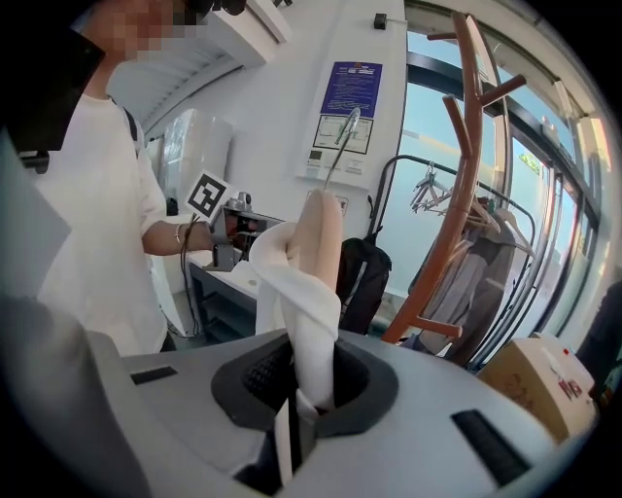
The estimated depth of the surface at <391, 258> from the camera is 100 cm.
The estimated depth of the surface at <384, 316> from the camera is 139 cm.
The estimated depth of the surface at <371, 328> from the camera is 136 cm.
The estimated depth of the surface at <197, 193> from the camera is 18 cm.
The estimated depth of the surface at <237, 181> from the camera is 96 cm.
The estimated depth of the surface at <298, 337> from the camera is 8 cm.
